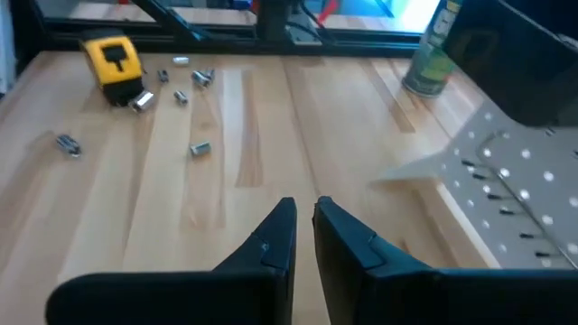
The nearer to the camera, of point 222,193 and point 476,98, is point 222,193.
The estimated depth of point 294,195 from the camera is 32 centimetres.
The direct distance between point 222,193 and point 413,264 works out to 26 centimetres.
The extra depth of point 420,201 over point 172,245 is 7 centimetres.
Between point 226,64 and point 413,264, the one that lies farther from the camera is point 226,64.
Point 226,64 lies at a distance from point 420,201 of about 35 centimetres.
